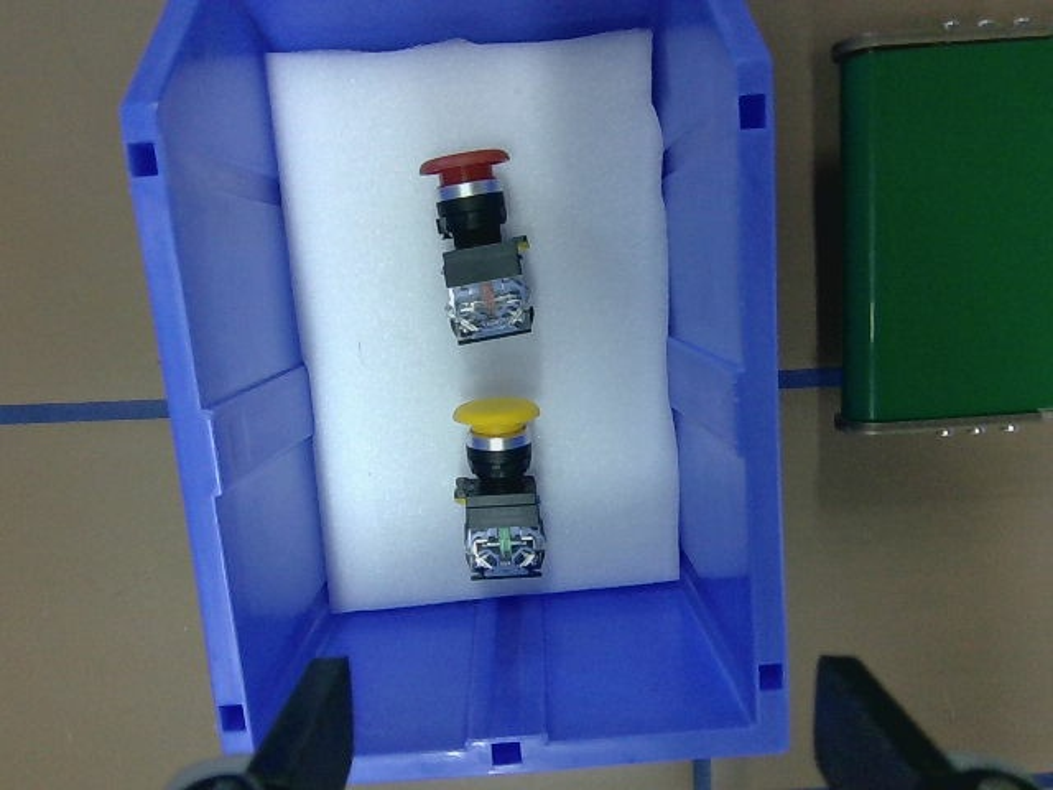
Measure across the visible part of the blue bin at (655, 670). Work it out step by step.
Physical size: about 20.0 cm
Opposite edges: (169, 393), (775, 378)
Apparent size = sqrt((775 - 169)^2 + (393 - 378)^2) = 606 px
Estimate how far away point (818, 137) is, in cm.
37.0
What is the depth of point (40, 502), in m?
0.39
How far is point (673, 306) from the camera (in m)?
0.34
